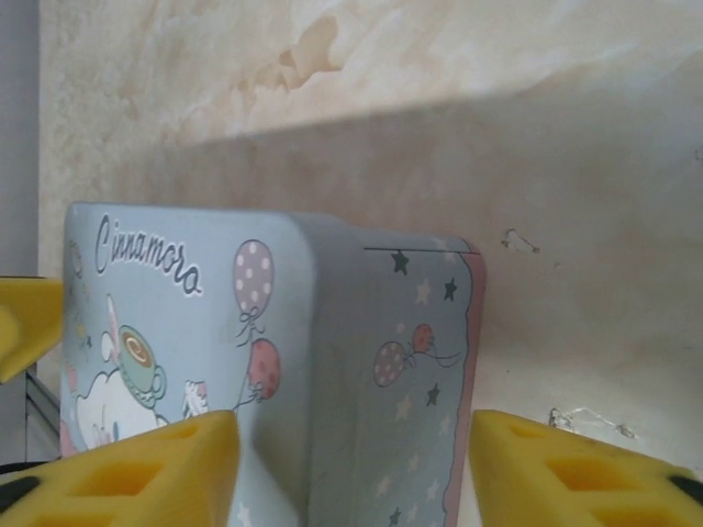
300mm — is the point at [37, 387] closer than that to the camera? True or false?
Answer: False.
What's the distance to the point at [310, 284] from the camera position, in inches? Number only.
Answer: 3.2
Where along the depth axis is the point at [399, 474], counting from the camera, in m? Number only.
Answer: 0.111
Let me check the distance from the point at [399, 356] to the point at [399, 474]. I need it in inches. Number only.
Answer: 1.3
